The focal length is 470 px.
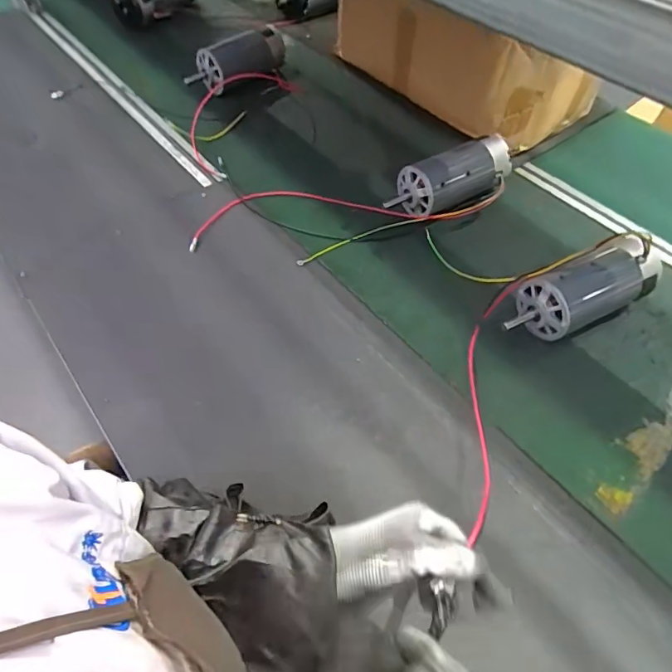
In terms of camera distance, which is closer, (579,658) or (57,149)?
(579,658)

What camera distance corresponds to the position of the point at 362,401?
21.50 inches

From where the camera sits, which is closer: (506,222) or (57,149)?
(506,222)

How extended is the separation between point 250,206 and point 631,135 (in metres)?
0.810

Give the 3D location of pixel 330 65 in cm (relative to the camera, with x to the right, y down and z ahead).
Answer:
(-1.1, -54.5, 94.3)

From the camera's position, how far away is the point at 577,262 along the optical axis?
57.9 centimetres

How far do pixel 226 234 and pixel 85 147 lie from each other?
15.18 inches

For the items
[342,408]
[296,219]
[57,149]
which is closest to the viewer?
[342,408]

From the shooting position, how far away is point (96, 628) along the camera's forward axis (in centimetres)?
22.1

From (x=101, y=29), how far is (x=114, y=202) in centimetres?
66.8

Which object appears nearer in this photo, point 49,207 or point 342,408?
point 342,408

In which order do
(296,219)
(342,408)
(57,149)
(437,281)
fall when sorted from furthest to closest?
(57,149) → (296,219) → (437,281) → (342,408)

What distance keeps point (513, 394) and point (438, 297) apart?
0.515ft

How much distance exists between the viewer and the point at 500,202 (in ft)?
2.386

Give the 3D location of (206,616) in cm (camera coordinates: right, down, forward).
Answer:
(-8.6, 18.5, 30.9)

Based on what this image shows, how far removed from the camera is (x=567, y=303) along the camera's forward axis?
561 mm

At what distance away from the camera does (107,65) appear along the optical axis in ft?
3.293

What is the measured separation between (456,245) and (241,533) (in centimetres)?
50.5

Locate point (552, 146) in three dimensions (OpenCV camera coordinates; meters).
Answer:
(0.411, -0.359, 0.886)

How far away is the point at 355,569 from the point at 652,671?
28.2cm

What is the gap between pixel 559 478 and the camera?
494 millimetres

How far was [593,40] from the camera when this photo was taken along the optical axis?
0.827 feet

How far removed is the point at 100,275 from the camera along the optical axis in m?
0.643
